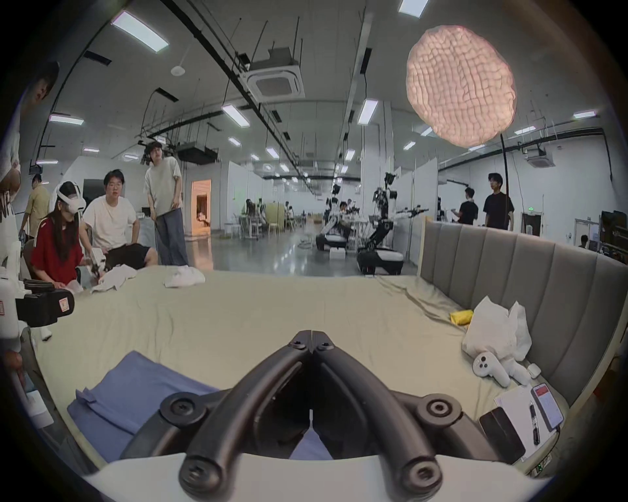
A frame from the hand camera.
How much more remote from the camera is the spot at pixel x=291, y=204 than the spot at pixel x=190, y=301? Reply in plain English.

Taking the spot at pixel x=190, y=301 as the reference, the spot at pixel x=291, y=204 is farther away by 21 feet.

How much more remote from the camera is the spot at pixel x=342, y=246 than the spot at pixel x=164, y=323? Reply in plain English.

Taking the spot at pixel x=164, y=323 as the reference, the spot at pixel x=342, y=246 is farther away by 12 feet.

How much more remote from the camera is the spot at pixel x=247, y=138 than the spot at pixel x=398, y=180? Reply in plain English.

Taking the spot at pixel x=398, y=180 as the reference, the spot at pixel x=247, y=138 is farther away by 8 feet.

